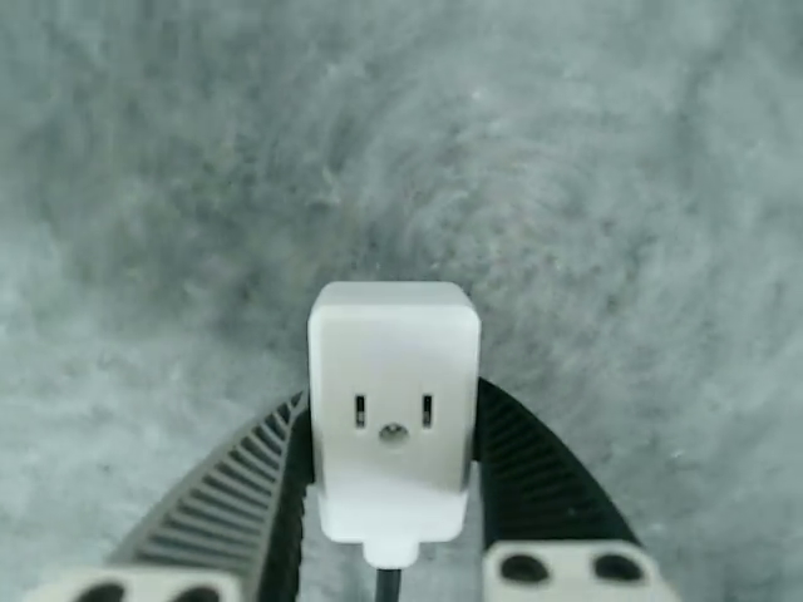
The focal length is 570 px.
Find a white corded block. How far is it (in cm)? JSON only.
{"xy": [394, 345], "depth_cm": 9.5}
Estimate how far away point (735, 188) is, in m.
0.106
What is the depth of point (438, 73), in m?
0.094
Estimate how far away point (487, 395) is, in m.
0.114
